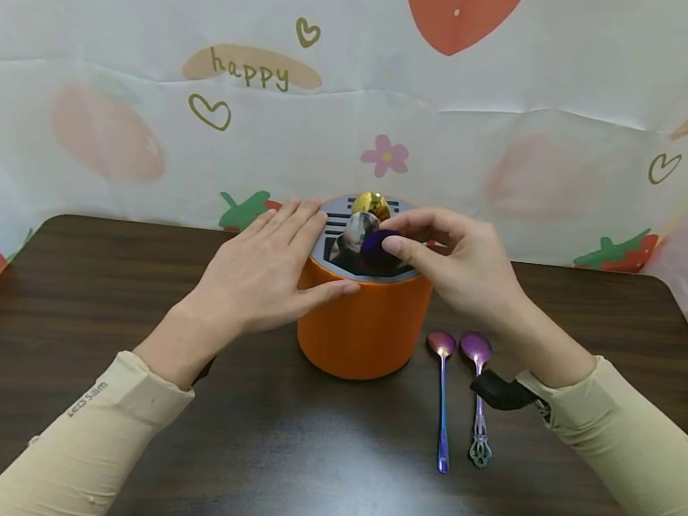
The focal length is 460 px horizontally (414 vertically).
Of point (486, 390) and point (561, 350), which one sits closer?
point (561, 350)

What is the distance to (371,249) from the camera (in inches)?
15.96

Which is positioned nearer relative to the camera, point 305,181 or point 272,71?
point 272,71

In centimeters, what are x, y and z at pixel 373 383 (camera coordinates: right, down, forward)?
(3.8, 17.8, 57.8)

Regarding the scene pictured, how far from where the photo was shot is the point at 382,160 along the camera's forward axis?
2.176 ft

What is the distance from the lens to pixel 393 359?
1.786 ft

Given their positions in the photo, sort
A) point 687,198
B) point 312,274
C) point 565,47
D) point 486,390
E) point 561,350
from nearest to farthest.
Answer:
point 561,350, point 486,390, point 312,274, point 565,47, point 687,198

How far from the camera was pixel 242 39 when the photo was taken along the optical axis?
0.531m

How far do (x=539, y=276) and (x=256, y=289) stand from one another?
536 mm

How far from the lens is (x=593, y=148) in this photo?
0.586 m

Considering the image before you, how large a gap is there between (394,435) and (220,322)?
0.911 feet

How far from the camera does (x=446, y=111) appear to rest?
21.75 inches

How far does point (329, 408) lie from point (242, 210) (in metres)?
0.369

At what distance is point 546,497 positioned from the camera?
47.5 centimetres

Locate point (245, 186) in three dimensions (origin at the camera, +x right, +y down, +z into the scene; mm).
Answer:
(-144, -116, 702)

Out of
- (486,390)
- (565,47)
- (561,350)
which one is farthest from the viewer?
(565,47)

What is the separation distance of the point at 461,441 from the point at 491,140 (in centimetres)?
41.8

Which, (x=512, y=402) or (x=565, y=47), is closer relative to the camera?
(x=512, y=402)

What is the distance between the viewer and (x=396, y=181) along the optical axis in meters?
0.673

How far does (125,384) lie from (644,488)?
1.277 feet

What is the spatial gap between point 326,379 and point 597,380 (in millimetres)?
337

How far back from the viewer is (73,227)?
747 mm

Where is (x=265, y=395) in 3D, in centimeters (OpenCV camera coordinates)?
(-9.4, 18.3, 55.1)
